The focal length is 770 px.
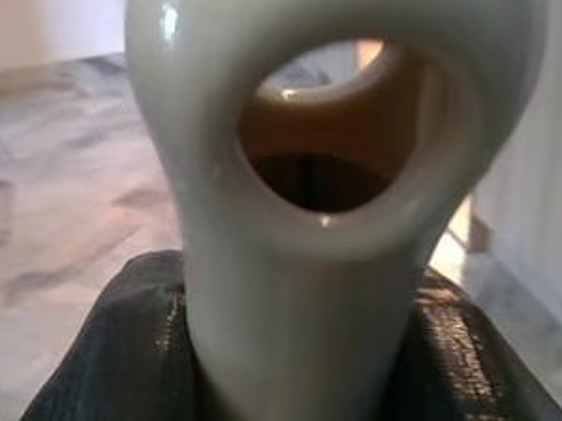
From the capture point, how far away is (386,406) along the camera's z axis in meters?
0.08

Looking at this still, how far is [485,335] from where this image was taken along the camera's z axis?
7.9 cm

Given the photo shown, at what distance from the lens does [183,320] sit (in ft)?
0.24

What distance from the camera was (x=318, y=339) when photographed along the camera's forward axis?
65 millimetres

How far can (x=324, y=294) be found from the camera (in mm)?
61

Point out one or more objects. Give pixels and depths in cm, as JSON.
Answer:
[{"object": "looped broom handle", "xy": [329, 136], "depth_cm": 6.6}]

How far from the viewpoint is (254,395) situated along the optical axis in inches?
2.76

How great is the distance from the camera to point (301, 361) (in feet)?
0.22

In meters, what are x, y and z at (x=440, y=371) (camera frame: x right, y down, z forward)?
(0.015, 0.015, 0.072)

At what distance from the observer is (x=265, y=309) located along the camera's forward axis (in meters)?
0.06
